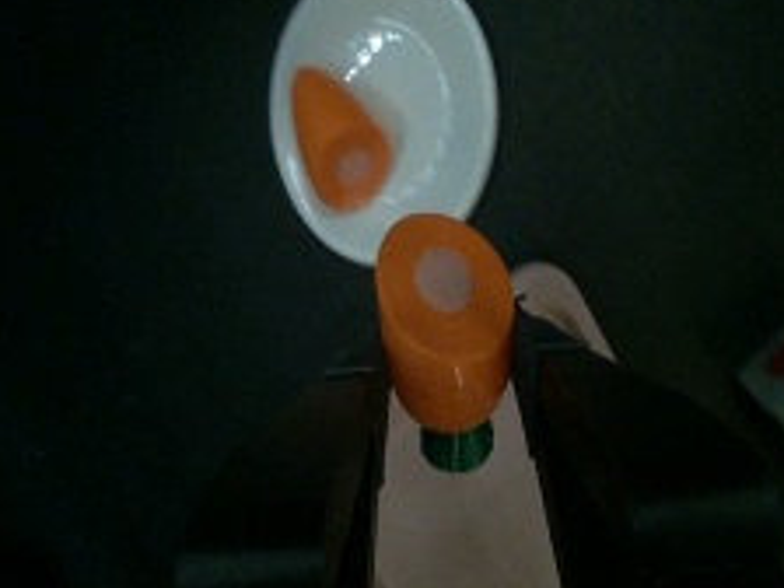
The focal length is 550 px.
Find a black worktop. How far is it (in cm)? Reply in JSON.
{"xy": [687, 124], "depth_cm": 25.7}
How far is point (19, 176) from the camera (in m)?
0.31
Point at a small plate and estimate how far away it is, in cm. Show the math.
Location: (439, 26)
Edge pixels: (274, 153), (487, 46)
Span in the image = sqrt((487 - 274)^2 + (153 - 46)^2) = 238 px
Physical span ≈ 11.2 cm
Depth = focal length * physical span / span in the image = 550 * 11.2 / 238 = 25.9 cm
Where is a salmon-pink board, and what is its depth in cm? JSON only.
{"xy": [477, 561], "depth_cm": 28.7}
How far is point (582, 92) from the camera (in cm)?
26.4
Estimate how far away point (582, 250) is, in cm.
27.0
